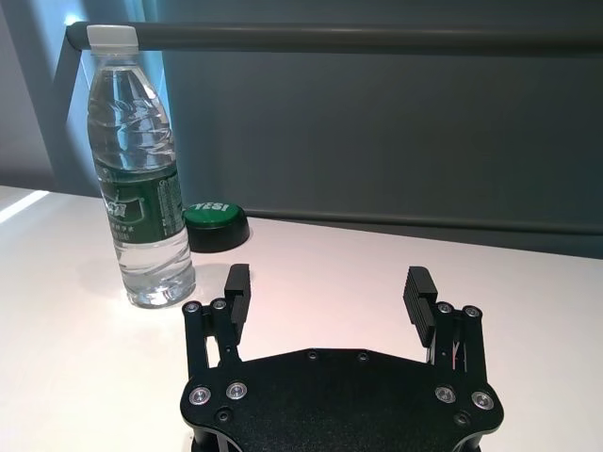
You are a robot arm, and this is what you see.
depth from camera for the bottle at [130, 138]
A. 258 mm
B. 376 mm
A. 258 mm
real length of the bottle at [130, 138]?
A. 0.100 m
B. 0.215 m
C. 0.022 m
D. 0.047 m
B. 0.215 m
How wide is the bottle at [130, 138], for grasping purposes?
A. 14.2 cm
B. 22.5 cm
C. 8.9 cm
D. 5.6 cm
D. 5.6 cm
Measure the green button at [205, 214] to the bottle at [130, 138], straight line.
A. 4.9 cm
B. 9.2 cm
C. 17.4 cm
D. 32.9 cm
C. 17.4 cm
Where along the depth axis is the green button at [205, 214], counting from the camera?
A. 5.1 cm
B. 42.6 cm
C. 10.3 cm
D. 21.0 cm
B. 42.6 cm
